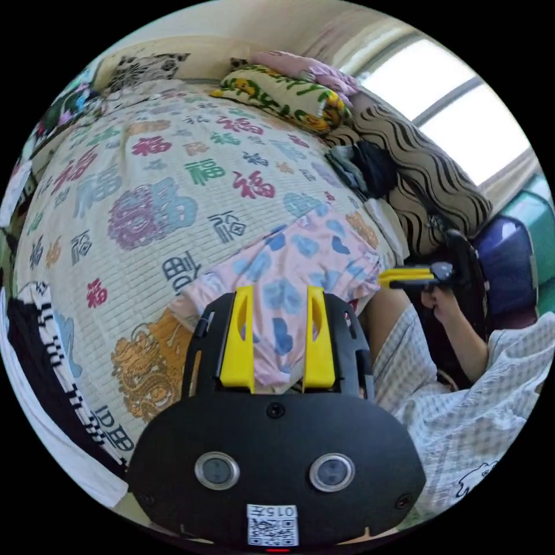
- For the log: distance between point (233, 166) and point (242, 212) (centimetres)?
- Around 17.5 cm.
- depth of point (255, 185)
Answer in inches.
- Around 14.6 in.
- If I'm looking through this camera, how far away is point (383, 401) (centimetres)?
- Around 26.4 cm.
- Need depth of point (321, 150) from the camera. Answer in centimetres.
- Around 70.0 cm.
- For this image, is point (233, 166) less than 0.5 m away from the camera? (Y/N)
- Y.
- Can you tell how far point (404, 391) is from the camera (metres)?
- Around 0.252 m.
